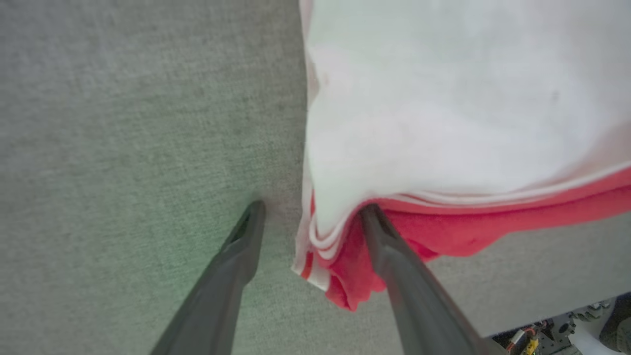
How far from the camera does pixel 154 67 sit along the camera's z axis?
0.081 meters

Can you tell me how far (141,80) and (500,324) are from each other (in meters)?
0.228

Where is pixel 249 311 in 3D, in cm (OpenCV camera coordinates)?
(-3.1, 7.0, 11.7)

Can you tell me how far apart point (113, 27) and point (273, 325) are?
14.2cm

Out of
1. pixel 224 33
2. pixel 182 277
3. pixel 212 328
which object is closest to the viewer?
pixel 212 328

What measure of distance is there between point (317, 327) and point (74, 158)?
0.421 ft

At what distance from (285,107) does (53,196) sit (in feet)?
0.314

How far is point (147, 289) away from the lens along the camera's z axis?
0.104 meters

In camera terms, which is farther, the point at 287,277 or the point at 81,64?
the point at 287,277

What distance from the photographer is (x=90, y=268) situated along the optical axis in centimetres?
9.8

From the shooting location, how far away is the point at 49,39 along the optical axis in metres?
0.076

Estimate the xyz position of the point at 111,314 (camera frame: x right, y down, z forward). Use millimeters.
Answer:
(-90, 66, 104)

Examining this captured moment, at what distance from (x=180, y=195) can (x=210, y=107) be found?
0.036 m

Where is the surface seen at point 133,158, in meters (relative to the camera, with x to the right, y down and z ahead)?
(-0.066, -0.004, 0.088)

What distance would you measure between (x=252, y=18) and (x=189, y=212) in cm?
7.5

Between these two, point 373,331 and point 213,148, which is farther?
point 373,331

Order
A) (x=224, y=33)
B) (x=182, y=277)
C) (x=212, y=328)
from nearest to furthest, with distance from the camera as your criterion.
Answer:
(x=212, y=328) → (x=224, y=33) → (x=182, y=277)

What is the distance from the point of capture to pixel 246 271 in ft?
0.262

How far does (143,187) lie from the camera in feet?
0.300

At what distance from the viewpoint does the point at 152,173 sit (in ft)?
0.297

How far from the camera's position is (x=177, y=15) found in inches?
3.07

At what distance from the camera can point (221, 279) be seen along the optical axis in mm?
69

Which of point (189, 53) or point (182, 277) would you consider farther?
point (182, 277)
